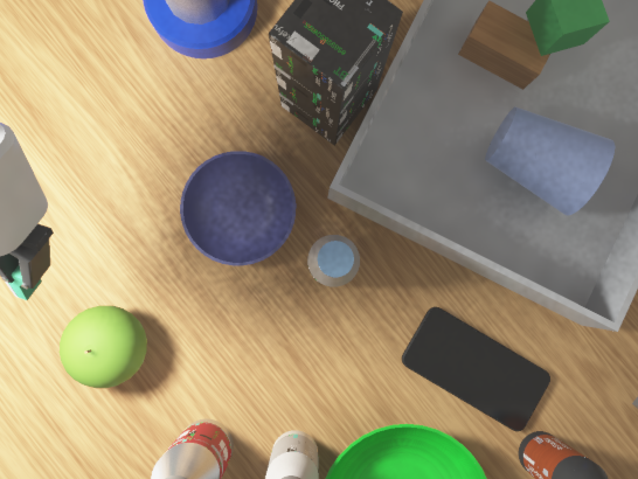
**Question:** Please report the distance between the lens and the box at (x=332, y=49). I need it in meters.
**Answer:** 0.446

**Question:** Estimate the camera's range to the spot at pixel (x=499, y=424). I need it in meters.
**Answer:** 0.615

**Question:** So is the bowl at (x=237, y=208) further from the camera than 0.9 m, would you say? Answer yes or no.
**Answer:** No.

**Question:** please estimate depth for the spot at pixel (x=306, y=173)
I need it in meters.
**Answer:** 0.630

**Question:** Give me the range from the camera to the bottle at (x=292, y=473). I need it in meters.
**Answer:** 0.502

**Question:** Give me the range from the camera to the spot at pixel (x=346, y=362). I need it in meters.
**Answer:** 0.618

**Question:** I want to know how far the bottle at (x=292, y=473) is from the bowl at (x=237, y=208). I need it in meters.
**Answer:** 0.267

